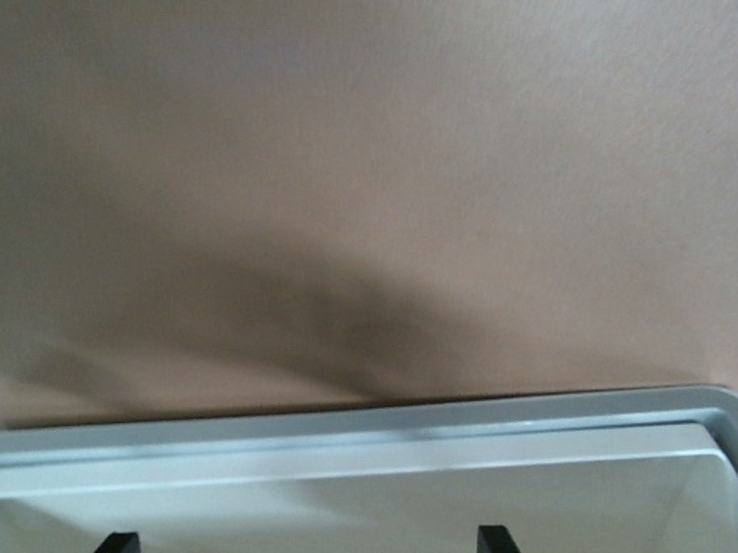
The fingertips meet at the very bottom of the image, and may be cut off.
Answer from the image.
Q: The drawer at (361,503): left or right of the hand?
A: right
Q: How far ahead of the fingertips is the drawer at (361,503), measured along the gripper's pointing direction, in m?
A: 0.029 metres
